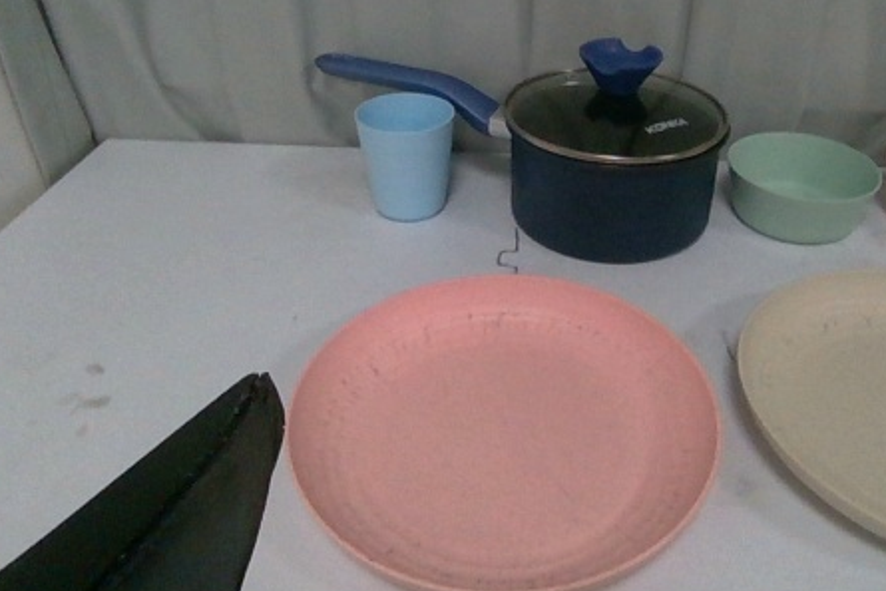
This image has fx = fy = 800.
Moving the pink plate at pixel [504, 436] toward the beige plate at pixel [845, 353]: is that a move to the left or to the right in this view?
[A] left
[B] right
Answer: B
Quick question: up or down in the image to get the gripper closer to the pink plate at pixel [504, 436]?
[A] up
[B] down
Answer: B
